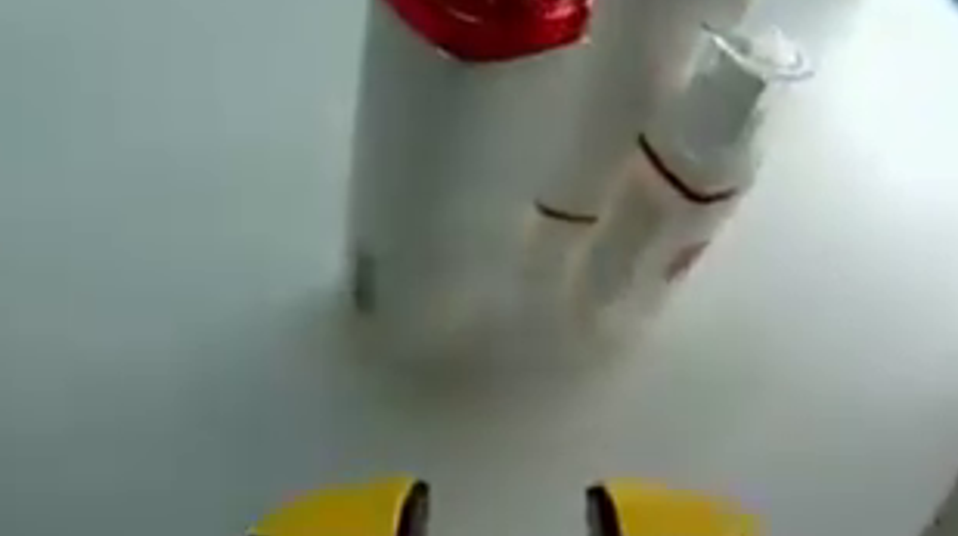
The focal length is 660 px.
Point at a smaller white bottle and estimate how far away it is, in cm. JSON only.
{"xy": [686, 178], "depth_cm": 16.3}
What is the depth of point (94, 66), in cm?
26.3
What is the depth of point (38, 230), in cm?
20.0
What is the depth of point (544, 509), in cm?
17.8
